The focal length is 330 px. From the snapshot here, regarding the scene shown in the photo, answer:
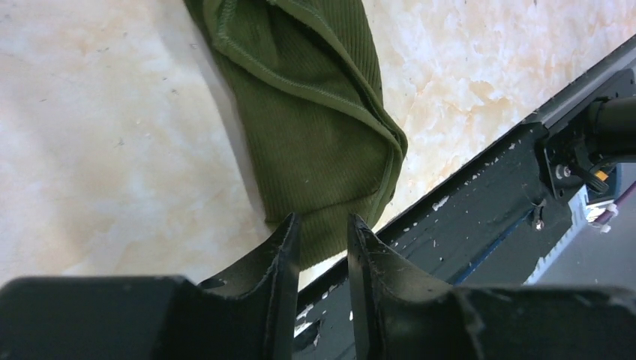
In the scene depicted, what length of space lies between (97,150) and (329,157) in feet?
0.344

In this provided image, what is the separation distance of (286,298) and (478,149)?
21.2 cm

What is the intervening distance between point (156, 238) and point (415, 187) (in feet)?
0.514

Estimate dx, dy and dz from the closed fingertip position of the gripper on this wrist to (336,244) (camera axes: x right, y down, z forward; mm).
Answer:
(7, 16, 27)

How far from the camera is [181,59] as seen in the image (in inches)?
5.61

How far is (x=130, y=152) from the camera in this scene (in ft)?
0.442

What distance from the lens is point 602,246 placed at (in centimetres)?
36.5

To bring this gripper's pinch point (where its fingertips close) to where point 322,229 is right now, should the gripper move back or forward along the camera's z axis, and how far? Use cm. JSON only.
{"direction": "forward", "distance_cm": 2.3}

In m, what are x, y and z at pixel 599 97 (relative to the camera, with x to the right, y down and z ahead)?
(0.277, -0.082, 0.321)

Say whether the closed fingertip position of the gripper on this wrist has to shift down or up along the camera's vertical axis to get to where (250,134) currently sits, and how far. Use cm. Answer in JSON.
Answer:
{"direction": "up", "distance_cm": 4.1}

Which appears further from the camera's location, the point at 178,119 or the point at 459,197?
the point at 459,197

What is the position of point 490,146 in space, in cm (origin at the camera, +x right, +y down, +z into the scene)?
(13.6, -2.7, 26.3)

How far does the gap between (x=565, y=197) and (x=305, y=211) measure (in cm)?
27.4

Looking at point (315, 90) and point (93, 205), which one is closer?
point (93, 205)

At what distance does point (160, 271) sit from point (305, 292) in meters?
0.077

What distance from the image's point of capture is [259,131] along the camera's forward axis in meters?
0.158

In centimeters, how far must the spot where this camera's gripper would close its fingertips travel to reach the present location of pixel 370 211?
4.3

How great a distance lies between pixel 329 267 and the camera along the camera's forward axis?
18.9 cm

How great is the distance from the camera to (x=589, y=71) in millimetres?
337

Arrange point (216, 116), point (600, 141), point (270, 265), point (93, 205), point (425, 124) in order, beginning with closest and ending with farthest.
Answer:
point (270, 265)
point (93, 205)
point (216, 116)
point (425, 124)
point (600, 141)

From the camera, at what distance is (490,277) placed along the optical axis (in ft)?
0.847

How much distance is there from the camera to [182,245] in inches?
5.81

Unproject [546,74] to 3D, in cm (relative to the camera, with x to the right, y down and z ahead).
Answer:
(20.3, -9.6, 29.1)

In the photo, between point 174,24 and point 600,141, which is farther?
point 600,141

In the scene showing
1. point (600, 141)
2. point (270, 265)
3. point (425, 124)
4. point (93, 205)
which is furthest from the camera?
point (600, 141)

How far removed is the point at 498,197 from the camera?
0.262m

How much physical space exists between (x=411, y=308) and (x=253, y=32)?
0.148 m
